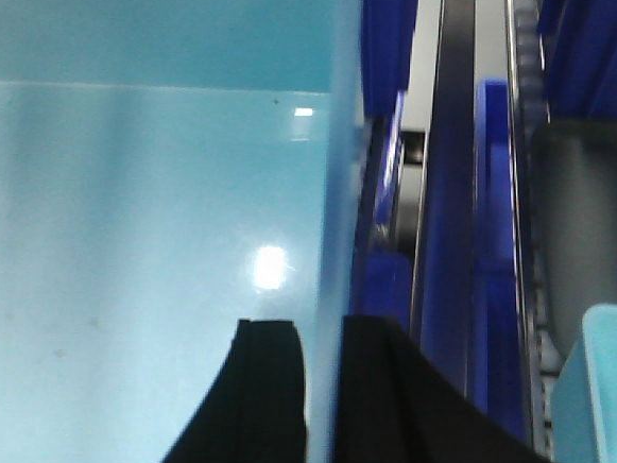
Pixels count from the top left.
(1) Distance of the spot at pixel 378,343 from the lens? In mm, please. Roughly is fine. Number only.
Solution: 102
(2) Distance of the spot at pixel 262,268 from the lens? In mm, please. Roughly is fine. Number only.
Solution: 210
(3) Distance of the spot at pixel 147,68 from the lens? In mm, please. Roughly is fine. Number only.
Solution: 215
(4) Distance of the spot at pixel 74,0 from the lens? In mm, please. Roughly is fine. Number only.
Solution: 223
(5) Distance of the spot at pixel 614,314 from the lens? In mm, please. Roughly is fine. Number only.
Solution: 289
(6) Distance of the spot at pixel 450,309 from the lens? In mm, please. Roughly is fine. Number only.
Solution: 409
